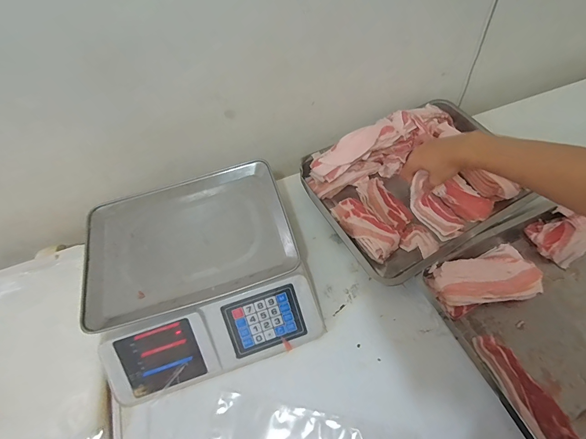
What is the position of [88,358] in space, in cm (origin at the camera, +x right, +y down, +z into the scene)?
(-35.5, 24.3, 60.4)

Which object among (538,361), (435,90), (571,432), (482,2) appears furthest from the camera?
(435,90)

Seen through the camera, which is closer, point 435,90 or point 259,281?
point 259,281

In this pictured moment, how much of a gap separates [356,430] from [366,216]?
35.2 centimetres

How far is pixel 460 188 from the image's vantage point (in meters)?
0.68

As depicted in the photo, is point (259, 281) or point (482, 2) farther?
point (482, 2)

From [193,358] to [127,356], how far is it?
0.09 m

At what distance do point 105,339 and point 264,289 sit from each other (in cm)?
24.0

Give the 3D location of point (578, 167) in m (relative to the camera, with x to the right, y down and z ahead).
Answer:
(0.352, -0.064, 0.378)

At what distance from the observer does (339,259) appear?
63.3cm

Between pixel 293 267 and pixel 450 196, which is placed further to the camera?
pixel 450 196

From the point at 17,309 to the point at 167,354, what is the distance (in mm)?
310

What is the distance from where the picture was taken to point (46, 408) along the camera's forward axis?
1.710 feet

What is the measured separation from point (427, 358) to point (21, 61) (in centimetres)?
79.8

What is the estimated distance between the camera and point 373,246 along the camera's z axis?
1.960ft

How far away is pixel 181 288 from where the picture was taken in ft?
1.71

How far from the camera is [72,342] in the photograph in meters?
0.61

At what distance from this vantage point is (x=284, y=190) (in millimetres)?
731

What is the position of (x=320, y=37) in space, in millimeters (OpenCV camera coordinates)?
(63, -405, 727)

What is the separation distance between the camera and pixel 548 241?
570 mm

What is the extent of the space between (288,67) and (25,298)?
67.4 cm

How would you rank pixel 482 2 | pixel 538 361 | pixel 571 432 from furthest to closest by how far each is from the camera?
pixel 482 2, pixel 538 361, pixel 571 432

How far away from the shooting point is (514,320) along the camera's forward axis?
1.752ft
